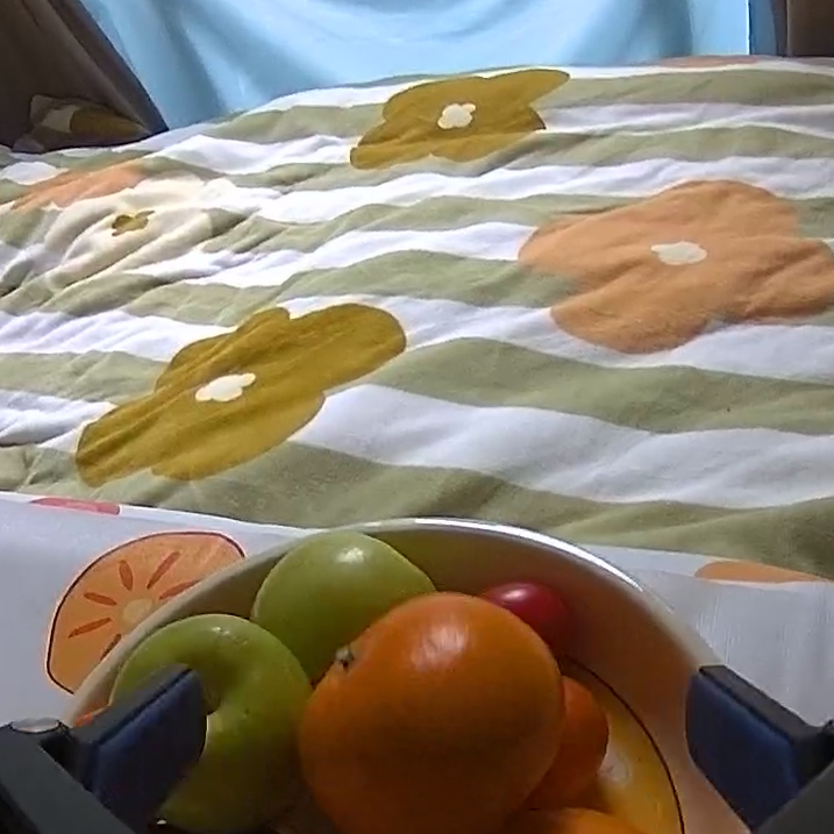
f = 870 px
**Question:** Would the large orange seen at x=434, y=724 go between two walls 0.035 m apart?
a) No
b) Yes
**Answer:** a

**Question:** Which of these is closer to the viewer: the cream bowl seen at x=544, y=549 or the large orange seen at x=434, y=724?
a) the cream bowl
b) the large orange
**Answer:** b

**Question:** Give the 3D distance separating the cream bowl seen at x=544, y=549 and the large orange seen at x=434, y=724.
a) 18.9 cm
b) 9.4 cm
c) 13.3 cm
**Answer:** b

